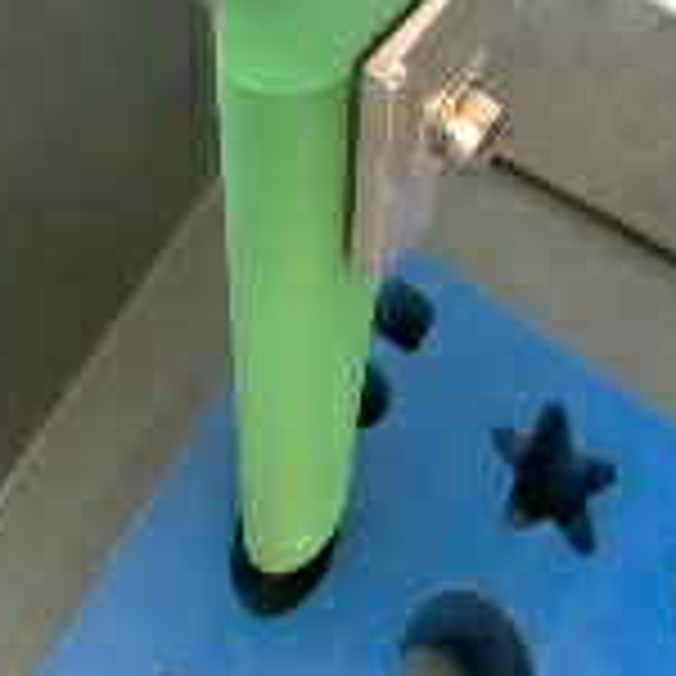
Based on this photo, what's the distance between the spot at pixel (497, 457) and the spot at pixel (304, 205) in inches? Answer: The Euclidean distance from the spot at pixel (497, 457) to the spot at pixel (304, 205) measures 6.2in.
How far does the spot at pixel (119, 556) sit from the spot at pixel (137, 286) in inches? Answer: A straight line from the spot at pixel (137, 286) to the spot at pixel (119, 556) would be 5.2in long.
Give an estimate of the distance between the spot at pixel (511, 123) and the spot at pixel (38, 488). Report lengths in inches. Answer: The straight-line distance between the spot at pixel (511, 123) and the spot at pixel (38, 488) is 10.9in.
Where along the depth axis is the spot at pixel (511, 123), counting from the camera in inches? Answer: The spot at pixel (511, 123) is at a depth of 15.2in.
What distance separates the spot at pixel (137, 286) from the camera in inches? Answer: The z-distance from the camera to the spot at pixel (137, 286) is 13.2in.
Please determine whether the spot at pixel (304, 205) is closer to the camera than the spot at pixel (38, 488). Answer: yes
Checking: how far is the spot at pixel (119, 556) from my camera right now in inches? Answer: The spot at pixel (119, 556) is at a depth of 9.0in.
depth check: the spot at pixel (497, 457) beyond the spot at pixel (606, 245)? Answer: no
